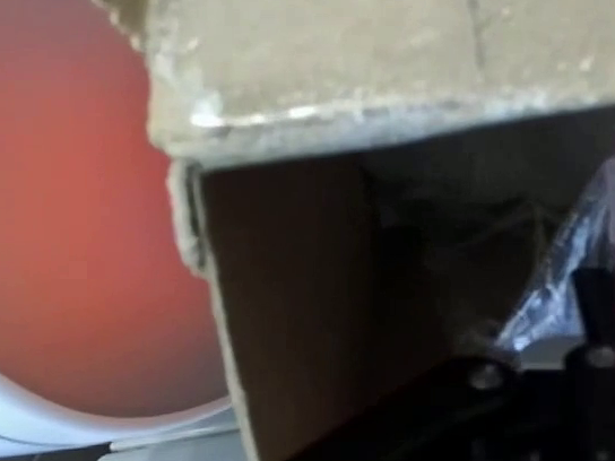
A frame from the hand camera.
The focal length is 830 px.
Seen from the camera, the rounded appliance panel at (19, 279) lies at a depth of 9.0 inches.
Weighing pixel (553, 86) against pixel (191, 446) for camera distance, the nearer is pixel (553, 86).
Along the camera's viewing axis, pixel (91, 138) is 10.0 inches out.
The depth of pixel (511, 1) is 4.7 inches.
In this image, the depth of pixel (133, 361) is roughly 10.1 inches.
